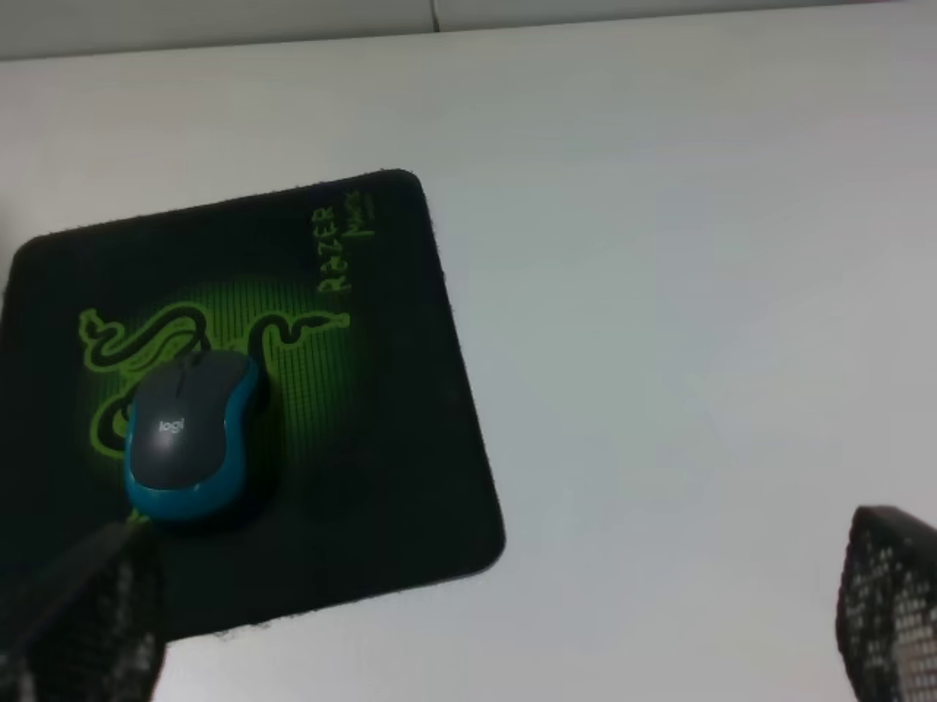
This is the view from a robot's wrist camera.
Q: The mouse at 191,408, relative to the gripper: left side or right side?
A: For the mouse at 191,408, it's left.
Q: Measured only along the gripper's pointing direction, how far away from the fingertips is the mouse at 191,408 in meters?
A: About 0.264m along the axis.
